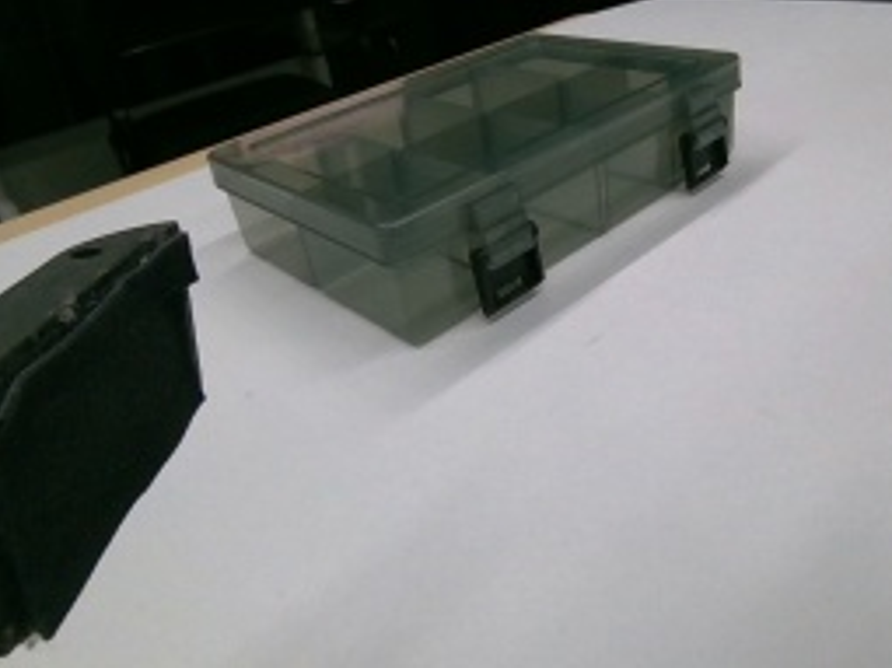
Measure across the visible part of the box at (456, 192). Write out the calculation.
Real size ≈ 21.5 cm
Opposite edges: (275, 261), (740, 86)
Size in pixels = √((740 − 275)² + (261 − 86)²) = 497 px
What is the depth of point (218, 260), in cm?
33.3
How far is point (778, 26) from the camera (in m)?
0.561
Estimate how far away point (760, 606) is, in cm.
15.6
